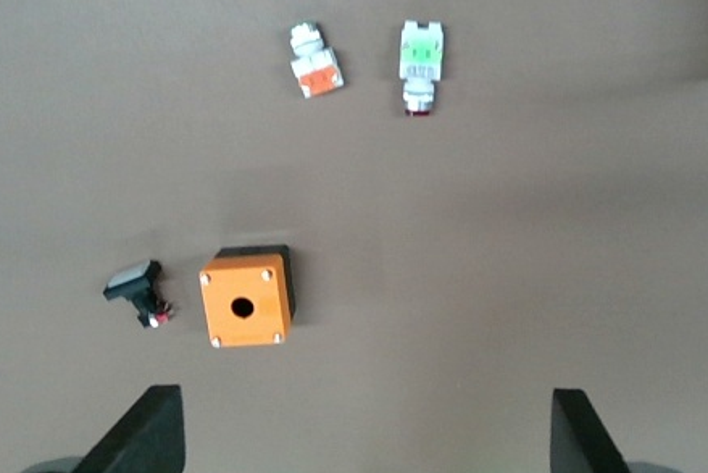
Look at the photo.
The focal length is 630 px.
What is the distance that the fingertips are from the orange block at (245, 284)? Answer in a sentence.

The orange block at (245, 284) is located 432 mm from the end effector's fingertips.

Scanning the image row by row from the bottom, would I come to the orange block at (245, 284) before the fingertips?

No.

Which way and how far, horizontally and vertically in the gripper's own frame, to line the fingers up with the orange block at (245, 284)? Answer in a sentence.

Aligning the claw with the orange block at (245, 284) in the end effector's frame takes 138 mm left and 63 mm down.

